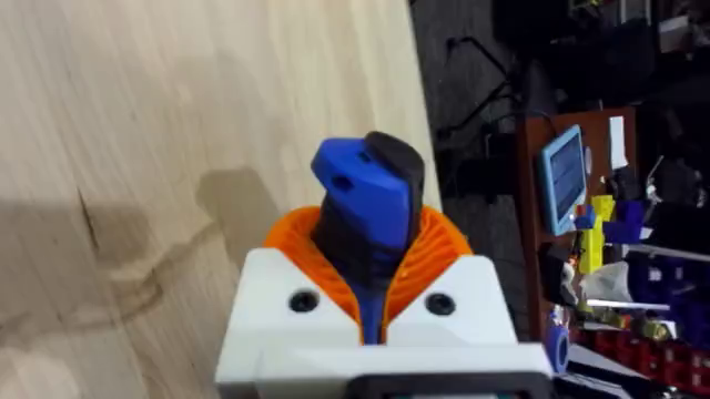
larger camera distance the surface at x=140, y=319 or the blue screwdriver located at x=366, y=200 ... The surface at x=140, y=319.
